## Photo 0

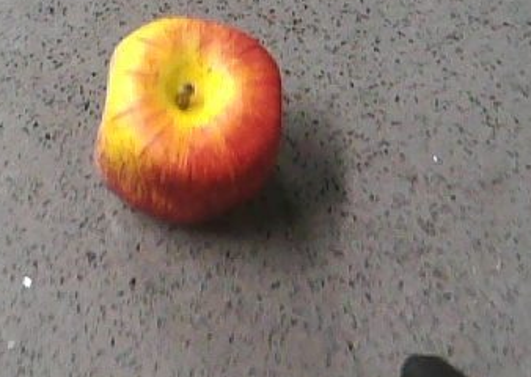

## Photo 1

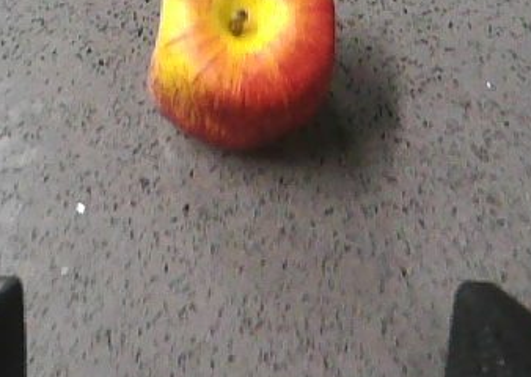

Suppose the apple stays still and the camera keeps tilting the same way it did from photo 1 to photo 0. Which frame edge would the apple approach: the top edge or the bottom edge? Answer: the bottom edge
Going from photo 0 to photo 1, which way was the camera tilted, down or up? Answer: down
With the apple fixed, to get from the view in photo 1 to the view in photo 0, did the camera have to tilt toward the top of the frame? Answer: yes
